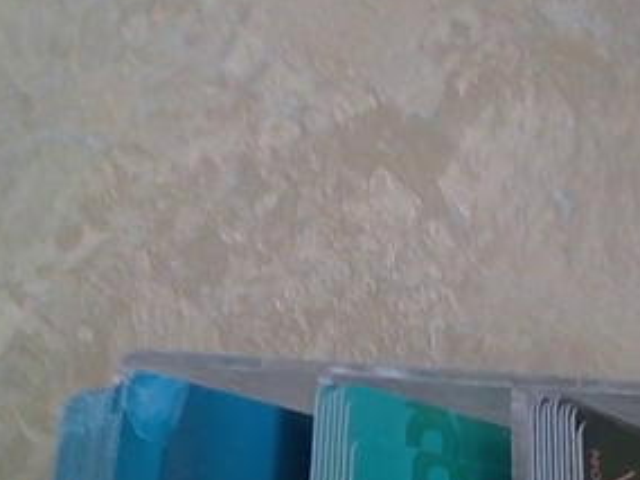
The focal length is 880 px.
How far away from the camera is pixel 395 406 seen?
0.147m

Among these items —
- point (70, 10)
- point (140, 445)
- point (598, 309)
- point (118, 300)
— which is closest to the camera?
point (140, 445)

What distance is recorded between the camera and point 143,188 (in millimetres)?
237

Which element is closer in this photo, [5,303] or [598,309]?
[598,309]

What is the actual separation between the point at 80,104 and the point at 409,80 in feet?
0.298

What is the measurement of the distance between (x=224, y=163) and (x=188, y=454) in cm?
11.2

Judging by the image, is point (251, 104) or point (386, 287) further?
point (251, 104)

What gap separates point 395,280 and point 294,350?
30 mm

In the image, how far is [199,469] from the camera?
139mm

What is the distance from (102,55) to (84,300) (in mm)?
74

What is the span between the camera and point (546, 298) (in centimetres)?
20.8

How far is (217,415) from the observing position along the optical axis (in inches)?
5.66

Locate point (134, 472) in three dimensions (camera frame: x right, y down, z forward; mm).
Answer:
(-28, 35, 133)

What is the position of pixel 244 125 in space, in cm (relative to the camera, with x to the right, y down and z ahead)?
(-2.0, -3.0, 24.1)

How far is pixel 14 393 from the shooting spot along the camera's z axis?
0.716 ft

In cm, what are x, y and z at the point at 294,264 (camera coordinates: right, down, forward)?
(-0.6, 0.7, 22.2)

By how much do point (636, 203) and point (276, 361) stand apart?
0.097 metres

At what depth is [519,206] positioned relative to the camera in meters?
0.219

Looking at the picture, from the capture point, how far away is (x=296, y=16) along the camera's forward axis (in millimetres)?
254

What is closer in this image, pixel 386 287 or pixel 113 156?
pixel 386 287

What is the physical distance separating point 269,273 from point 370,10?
8.3 cm

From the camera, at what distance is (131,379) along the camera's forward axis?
137 mm

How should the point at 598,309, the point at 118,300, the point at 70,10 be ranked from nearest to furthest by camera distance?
1. the point at 598,309
2. the point at 118,300
3. the point at 70,10
